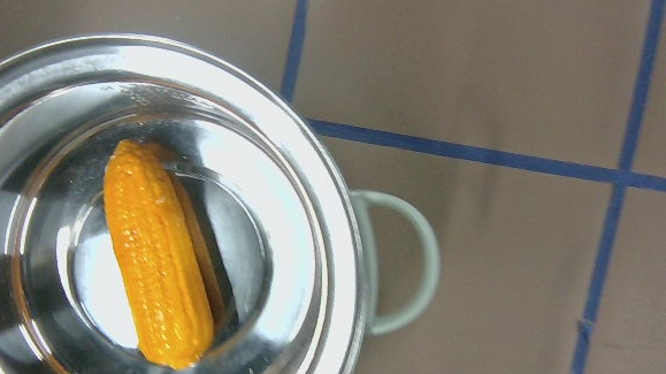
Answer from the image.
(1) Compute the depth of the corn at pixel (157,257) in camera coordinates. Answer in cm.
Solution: 30.1
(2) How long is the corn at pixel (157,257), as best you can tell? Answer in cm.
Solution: 13.5
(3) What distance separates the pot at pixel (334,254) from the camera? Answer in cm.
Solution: 25.4
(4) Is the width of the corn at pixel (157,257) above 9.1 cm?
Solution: no
